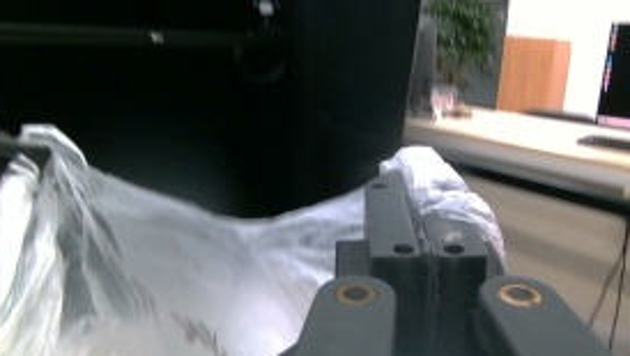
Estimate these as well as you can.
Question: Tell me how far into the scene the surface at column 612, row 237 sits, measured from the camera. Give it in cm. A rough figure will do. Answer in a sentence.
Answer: Measured from the camera, the surface at column 612, row 237 is 136 centimeters away.

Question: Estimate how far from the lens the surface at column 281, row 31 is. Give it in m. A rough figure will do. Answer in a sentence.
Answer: From the viewpoint of this photo, the surface at column 281, row 31 is 1.55 meters away.

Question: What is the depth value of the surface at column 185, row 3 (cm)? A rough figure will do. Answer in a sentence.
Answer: The camera is separated from the surface at column 185, row 3 by 145 centimeters.

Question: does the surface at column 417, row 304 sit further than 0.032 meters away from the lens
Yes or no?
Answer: yes

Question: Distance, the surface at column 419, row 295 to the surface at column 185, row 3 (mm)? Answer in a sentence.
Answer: Taking depth into account, the surface at column 419, row 295 and the surface at column 185, row 3 are 1510 millimeters apart.

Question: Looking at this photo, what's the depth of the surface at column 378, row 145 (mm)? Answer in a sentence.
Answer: Looking through the camera, the surface at column 378, row 145 is about 1523 millimeters away.

